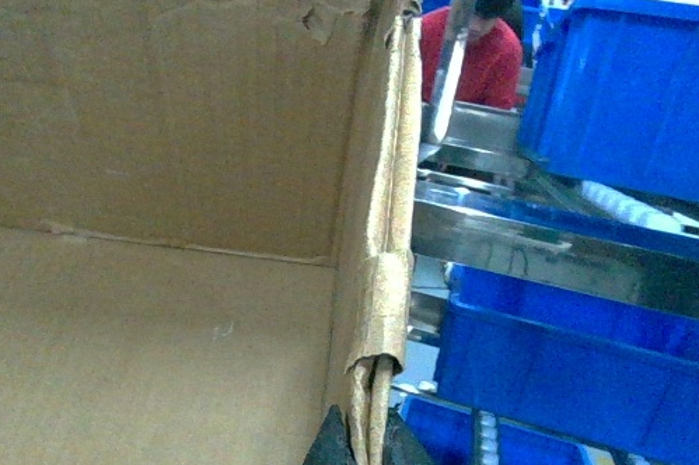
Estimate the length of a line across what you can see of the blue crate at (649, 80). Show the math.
Physical span ≈ 18.7 cm
Opposite edges: (630, 187), (663, 2)
Apparent span = √((663 - 630)² + (187 - 2)²) = 188 px
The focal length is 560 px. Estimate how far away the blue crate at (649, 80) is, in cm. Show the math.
Distance = focal length × physical span / apparent span = 560 × 18.7 / 188 = 55.7 cm
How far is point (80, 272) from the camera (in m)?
0.321
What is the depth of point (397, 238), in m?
0.118
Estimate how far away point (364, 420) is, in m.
0.087
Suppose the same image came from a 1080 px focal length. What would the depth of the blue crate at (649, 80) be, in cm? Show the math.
Distance = focal length × physical span / apparent span = 1080 × 18.7 / 188 = 107.4 cm
